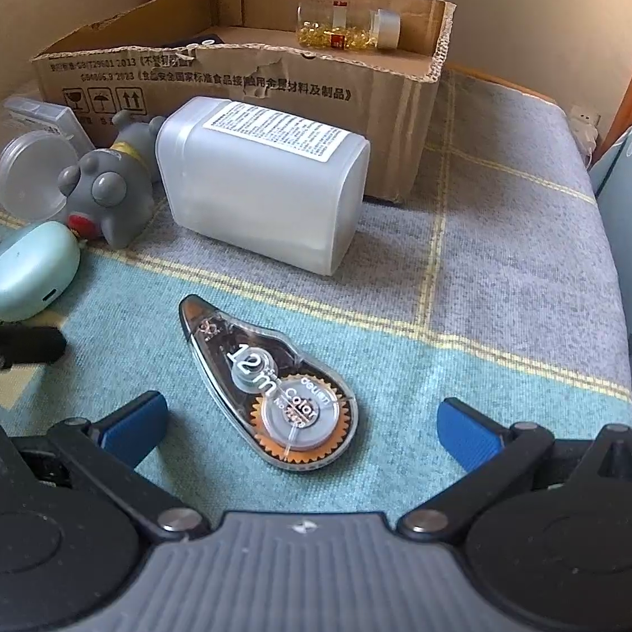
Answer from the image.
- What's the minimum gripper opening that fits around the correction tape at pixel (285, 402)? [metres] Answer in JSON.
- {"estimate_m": 0.038}
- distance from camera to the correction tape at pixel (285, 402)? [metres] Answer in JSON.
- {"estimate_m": 0.142}
